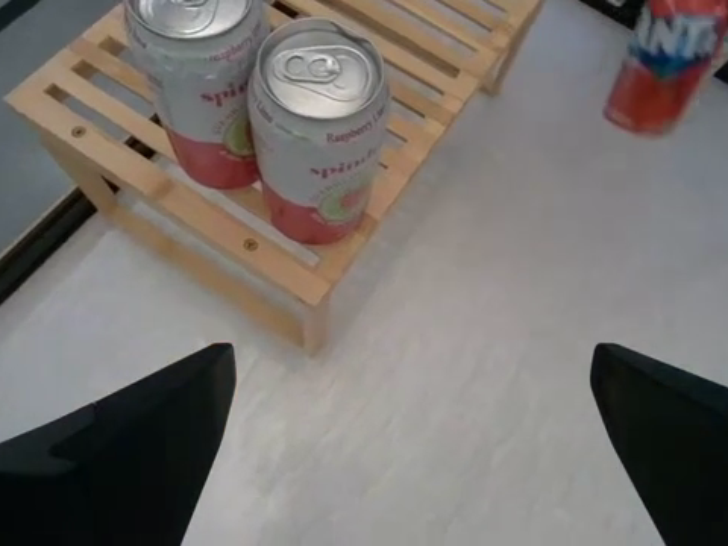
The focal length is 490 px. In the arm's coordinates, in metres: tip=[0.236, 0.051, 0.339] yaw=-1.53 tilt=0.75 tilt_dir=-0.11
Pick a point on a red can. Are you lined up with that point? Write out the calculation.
Red can: at (681, 28)
Going straight down, the gripper lands at: (325, 449)
Error right in the picture ≈ 0.253 m
Error up in the picture ≈ 0.292 m
Picture right, in the arm's axes = (cos(yaw), sin(yaw)) = (cos(-1.53), sin(-1.53)) = (0.041, -0.999)
Picture up, in the arm's axes = (-sin(yaw), cos(yaw)) = (0.999, 0.041)
Move = error right × picture right + error up × picture up = 0.253 × (0.041, -0.999) + 0.292 × (0.999, 0.041) = (0.302, -0.241) m
Target = tip + move = (0.236, 0.051) + (0.302, -0.241) = (0.538, -0.190) m
Length of the move = √(0.302² + (-0.241)²) = 0.386 m
Lined up (within 0.02 m)? 0.386 ≥ 0.02, so no
